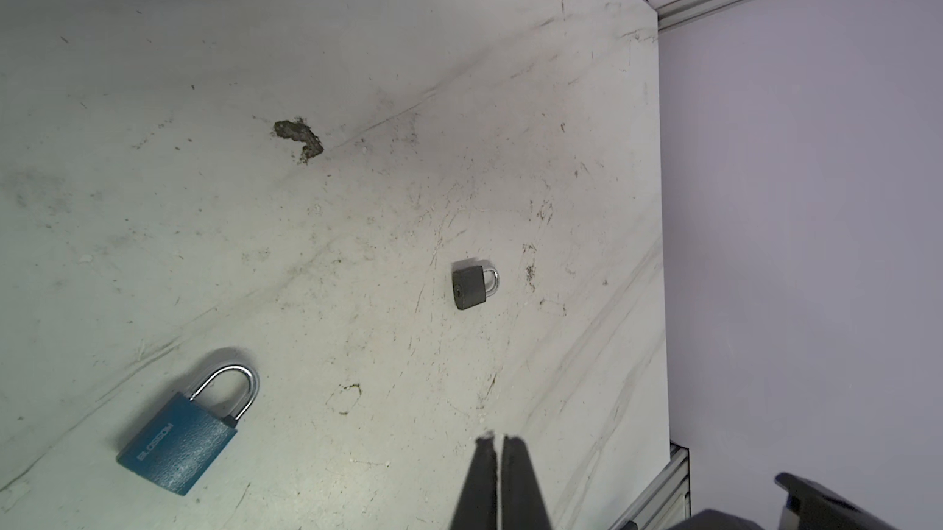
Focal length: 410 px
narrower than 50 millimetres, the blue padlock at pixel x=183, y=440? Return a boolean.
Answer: True
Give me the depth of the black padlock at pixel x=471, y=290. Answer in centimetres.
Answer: 36.1 centimetres
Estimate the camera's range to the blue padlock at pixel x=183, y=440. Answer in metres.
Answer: 0.212 metres
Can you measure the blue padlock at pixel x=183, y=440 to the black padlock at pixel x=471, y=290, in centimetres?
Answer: 20.9 centimetres
